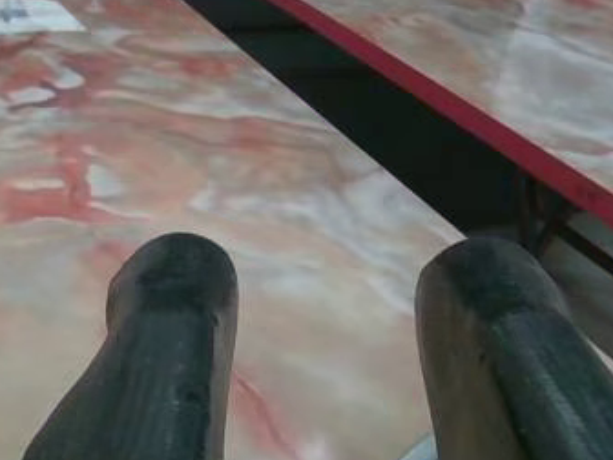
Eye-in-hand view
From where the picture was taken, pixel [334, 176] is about 40.3 cm away.
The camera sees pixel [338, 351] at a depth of 27.9 cm.
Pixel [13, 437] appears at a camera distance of 22.3 cm.
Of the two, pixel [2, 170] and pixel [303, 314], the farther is pixel [2, 170].
